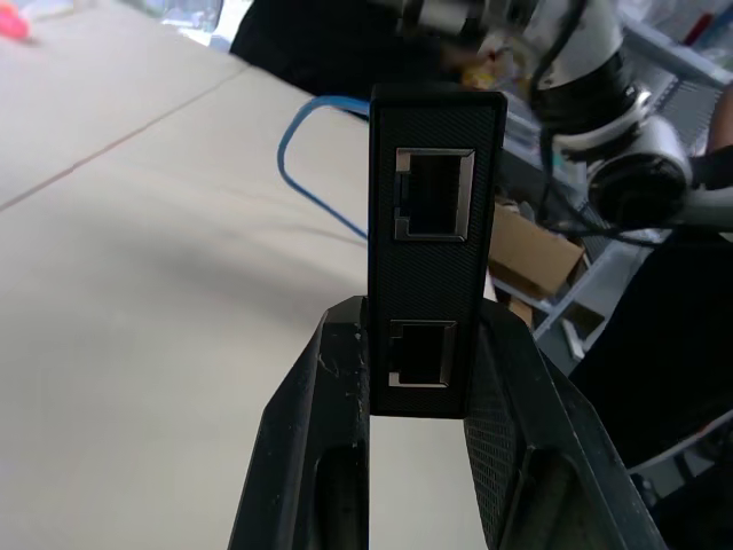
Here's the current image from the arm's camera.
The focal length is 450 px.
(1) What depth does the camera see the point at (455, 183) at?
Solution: Close to 2.9 inches.
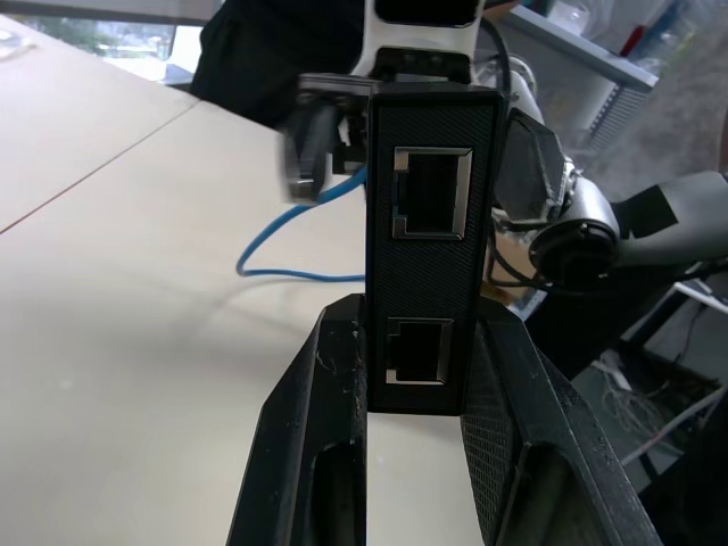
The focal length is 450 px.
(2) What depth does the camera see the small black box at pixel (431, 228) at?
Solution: Close to 3.1 inches.
